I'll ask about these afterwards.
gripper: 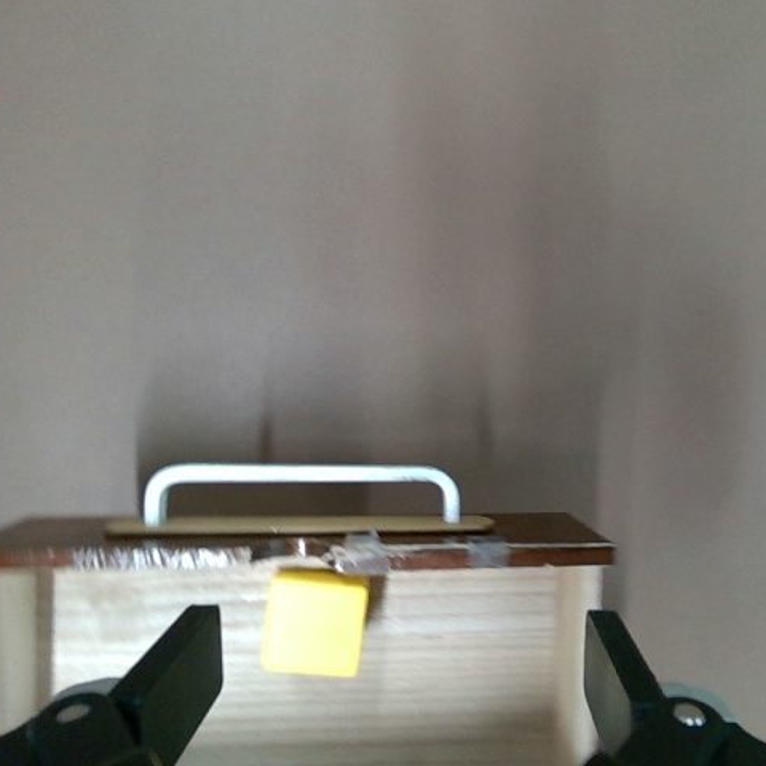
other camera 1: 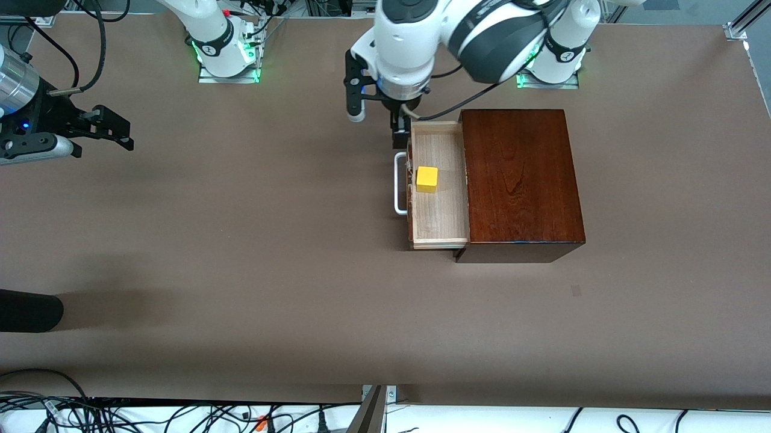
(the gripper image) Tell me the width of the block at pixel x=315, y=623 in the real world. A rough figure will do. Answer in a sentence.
For the block at pixel x=315, y=623, the width is 2 inches.
